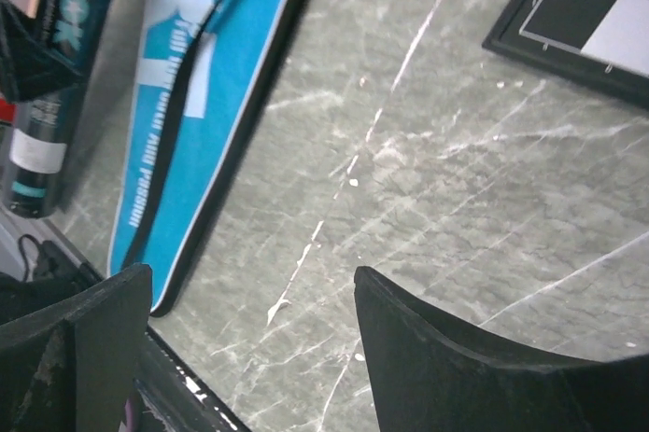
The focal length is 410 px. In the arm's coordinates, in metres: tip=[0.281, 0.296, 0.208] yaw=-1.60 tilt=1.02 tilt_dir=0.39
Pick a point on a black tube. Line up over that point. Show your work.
Black tube: at (71, 19)
Where the gripper would land: (402, 251)
Error right in the picture ~ -0.325 m
Error up in the picture ~ 0.243 m
Picture right, in the arm's axes = (cos(yaw), sin(yaw)) = (cos(-1.60), sin(-1.60)) = (-0.029, -1.000)
Picture up, in the arm's axes = (-sin(yaw), cos(yaw)) = (1.000, -0.029)
Move = error right * picture right + error up * picture up = -0.325 * (-0.029, -1.000) + 0.243 * (1.000, -0.029) = (0.252, 0.318) m
Target = tip + move = (0.281, 0.296) + (0.252, 0.318) = (0.533, 0.614) m
Distance to move = sqrt(0.252**2 + 0.318**2) = 0.406 m
Already lined up (within 0.02 m)? 0.406 >= 0.02, so no
